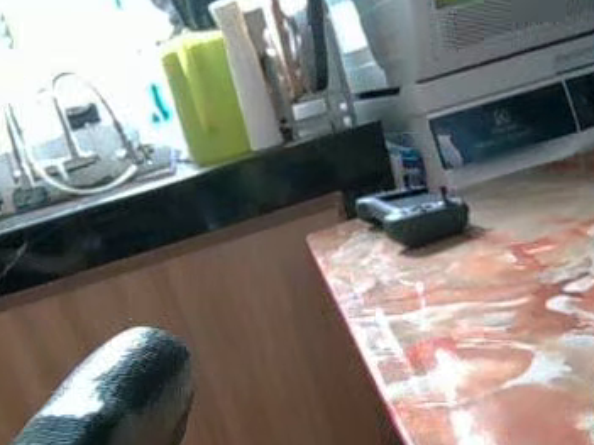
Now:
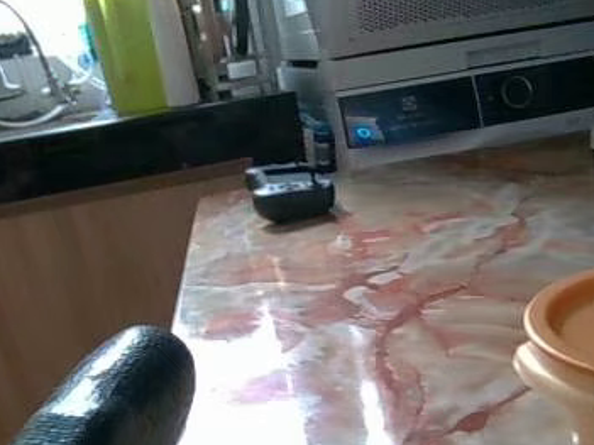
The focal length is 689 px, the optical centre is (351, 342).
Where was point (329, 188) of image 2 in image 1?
[462, 206]
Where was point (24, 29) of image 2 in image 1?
[95, 98]
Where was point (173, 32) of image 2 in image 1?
[253, 78]
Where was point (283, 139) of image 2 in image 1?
[370, 169]
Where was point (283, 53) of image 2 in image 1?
[349, 87]
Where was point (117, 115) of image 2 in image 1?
[199, 167]
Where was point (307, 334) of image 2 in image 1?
[534, 350]
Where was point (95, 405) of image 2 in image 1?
on the gripper
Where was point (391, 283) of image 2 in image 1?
out of view
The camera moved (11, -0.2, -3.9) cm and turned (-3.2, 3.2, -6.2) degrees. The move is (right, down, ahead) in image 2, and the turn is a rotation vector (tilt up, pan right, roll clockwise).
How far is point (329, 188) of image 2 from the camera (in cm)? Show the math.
Same point in image 1: (462, 206)
Lens distortion: small
Corrected for the turn = (462, 206) rotated by (3.2, -3.2, 6.2) degrees = (440, 178)
Disparity in x = 440 - 329 = 111 px
Pixels from centre = 440 - 351 = 89 px
Depth = (focal length * move right - pixels from centre * move ahead) / disparity = (689 * 11 - 89 * (-3.9)) / 111 = (7579 - (-347.1)) / 111 = 7926.1 / 111 = 71.4 cm
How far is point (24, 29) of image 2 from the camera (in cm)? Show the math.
Same point in image 1: (95, 98)
Lens distortion: small
Corrected for the turn = (95, 98) rotated by (3.2, -3.2, 6.2) degrees = (75, 18)
Disparity in x = 75 - 24 = 51 px
Pixels from centre = 75 - 351 = -276 px
Depth = (focal length * move right - pixels from centre * move ahead) / disparity = (689 * 11 - (-276) * (-3.9)) / 51 = (7579 - 1076.4) / 51 = 6502.6 / 51 = 127.5 cm
